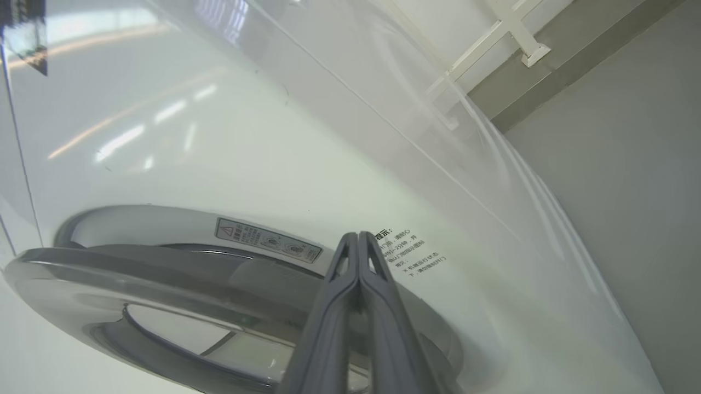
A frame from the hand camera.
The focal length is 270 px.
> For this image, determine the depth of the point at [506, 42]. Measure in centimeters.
Around 75.6 cm.
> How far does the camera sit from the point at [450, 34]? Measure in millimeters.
786 mm.
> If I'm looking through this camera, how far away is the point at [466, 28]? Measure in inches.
About 30.3 in.
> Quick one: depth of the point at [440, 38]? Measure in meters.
That's 0.798 m.
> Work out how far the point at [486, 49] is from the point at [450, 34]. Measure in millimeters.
roughly 114 mm
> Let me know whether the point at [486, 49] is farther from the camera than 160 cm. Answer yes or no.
no
